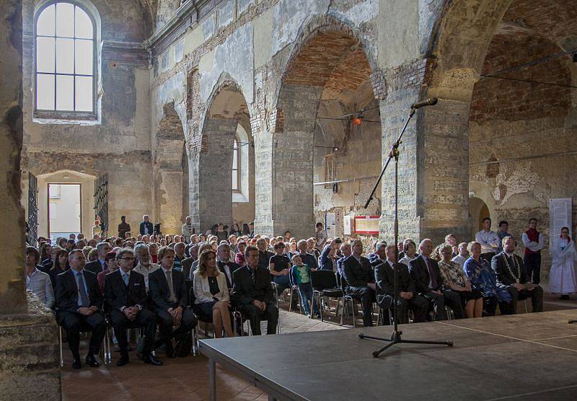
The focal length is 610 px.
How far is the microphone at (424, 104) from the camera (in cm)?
443.4
